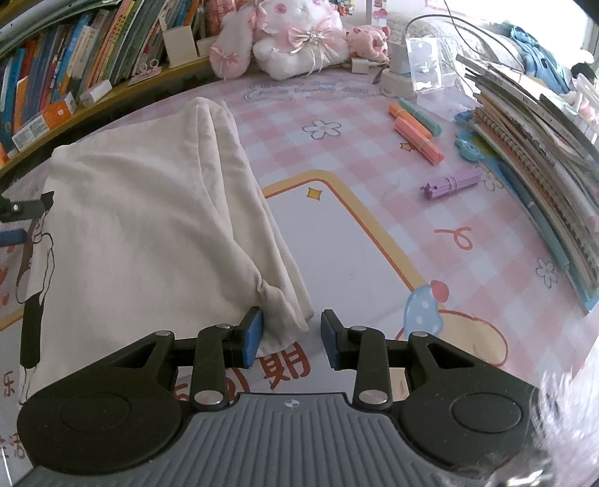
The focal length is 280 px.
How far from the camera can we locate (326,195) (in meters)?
0.231

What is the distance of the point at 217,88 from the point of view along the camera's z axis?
388mm

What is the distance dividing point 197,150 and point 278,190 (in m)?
0.087

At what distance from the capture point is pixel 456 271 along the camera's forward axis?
18.1 cm

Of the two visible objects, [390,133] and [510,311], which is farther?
[390,133]

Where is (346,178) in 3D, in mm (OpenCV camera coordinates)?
(51, -63, 242)

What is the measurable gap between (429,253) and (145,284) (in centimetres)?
19.8

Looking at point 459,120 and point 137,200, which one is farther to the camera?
point 459,120

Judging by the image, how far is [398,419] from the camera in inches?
1.94

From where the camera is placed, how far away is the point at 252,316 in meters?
0.123

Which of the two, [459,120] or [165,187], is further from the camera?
[459,120]

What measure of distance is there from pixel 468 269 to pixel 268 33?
405mm

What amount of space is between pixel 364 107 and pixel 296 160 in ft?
0.468

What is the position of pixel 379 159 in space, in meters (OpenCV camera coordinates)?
(0.088, -0.088, 0.256)

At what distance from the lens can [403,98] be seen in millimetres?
306

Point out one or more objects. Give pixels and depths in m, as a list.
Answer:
- pink checked mat (337, 157): 0.259 m
- shirt (281, 311): 0.139 m

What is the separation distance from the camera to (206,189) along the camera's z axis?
0.676 feet

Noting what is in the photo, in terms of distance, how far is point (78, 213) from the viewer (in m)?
0.212
